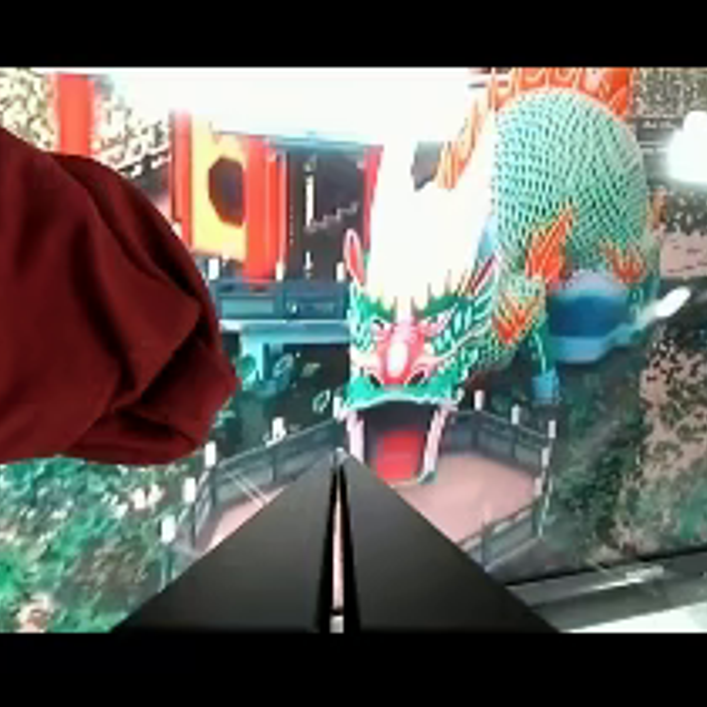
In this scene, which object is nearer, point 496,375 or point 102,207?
point 102,207

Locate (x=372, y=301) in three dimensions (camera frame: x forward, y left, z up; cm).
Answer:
(36.3, -0.8, 2.3)

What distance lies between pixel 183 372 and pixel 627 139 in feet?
0.823

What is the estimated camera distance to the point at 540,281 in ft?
1.314

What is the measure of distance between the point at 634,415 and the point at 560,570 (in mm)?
95

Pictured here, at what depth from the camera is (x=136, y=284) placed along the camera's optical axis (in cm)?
29.5

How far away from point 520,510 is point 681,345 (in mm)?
129

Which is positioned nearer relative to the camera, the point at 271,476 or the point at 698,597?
the point at 271,476

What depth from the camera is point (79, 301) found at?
27.9cm

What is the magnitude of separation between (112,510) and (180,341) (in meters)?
0.081

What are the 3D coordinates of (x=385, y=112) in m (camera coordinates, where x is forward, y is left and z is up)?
(0.348, -0.014, 0.103)

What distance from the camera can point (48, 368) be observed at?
10.90 inches

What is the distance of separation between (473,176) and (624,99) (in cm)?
9.4

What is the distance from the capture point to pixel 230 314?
0.336m

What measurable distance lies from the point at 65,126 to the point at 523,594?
0.327 m

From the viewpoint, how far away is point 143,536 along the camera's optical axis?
0.337 m

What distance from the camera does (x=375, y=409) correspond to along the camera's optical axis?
374 mm

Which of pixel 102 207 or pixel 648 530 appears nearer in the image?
pixel 102 207

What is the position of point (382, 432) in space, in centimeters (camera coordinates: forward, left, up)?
(37.9, -1.3, -3.7)

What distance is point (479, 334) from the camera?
0.391 meters

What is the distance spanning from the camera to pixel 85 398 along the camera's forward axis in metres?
0.287
